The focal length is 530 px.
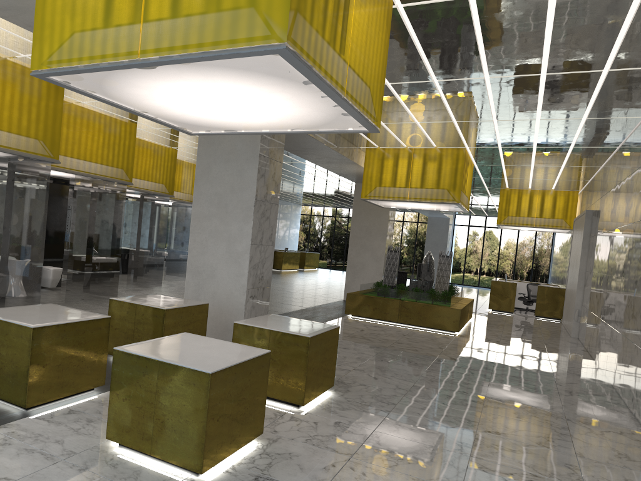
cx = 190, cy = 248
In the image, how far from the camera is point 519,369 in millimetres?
12576

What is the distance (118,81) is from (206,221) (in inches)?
264

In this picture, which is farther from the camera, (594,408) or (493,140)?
(493,140)

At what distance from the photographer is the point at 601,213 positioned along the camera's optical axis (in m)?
16.5

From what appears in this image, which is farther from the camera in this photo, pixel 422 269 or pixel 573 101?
pixel 422 269

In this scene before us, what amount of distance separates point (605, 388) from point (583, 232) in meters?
10.0

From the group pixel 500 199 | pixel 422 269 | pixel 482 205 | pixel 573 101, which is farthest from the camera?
pixel 482 205

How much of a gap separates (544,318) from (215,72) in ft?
83.6

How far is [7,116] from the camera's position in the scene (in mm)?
11596

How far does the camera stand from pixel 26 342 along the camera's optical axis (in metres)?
6.83

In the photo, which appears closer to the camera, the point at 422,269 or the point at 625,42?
the point at 625,42

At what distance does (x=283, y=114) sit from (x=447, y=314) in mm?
13066

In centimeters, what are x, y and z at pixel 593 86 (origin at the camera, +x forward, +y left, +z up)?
(987, -746, 300)

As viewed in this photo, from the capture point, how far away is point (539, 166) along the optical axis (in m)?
18.8

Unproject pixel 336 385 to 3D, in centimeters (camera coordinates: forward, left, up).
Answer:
(968, -263, -248)

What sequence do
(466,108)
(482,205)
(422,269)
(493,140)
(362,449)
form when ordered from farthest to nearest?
(482,205) > (422,269) > (493,140) > (466,108) > (362,449)

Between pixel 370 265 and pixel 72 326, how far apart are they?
19126 mm

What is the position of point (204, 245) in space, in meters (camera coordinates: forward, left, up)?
(12.49, -0.32, 0.08)

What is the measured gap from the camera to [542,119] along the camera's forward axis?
494 inches

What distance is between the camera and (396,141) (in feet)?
54.9

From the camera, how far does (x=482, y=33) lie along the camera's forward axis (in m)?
8.00

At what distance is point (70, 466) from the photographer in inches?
218

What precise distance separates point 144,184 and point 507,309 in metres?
18.1
